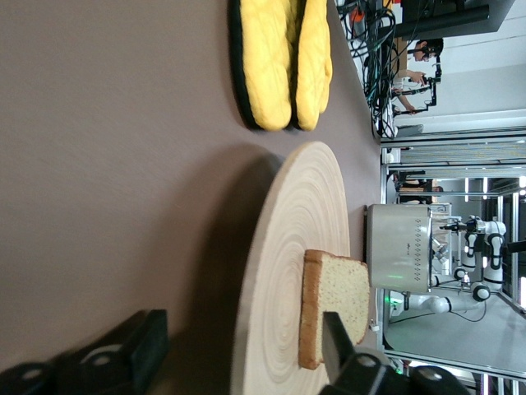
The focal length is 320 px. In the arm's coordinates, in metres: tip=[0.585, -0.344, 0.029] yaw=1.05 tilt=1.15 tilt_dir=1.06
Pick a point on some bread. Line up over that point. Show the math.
Bread: pixel (337, 300)
Where the gripper would land: (190, 311)
Gap right in the image: about 0.172 m
Gap up in the image: about -0.051 m (measured parallel to the ground, though from here the point appears above the landing spot)
Image right, in the arm's axes = (cos(yaw), sin(yaw)) = (cos(1.05), sin(1.05)) = (0.498, 0.867)
Image up, in the arm's axes = (-sin(yaw), cos(yaw)) = (-0.867, 0.498)
Move = gap right * image right + gap up * image up = 0.172 * (0.498, 0.867) + (-0.051) * (-0.867, 0.498) = (0.130, 0.124) m
New position = tip + move = (0.585, -0.344) + (0.130, 0.124) = (0.715, -0.220) m
Length of the move = sqrt(0.130^2 + 0.124^2) = 0.180 m
Already lined up (within 0.02 m)? 0.180 >= 0.02, so no
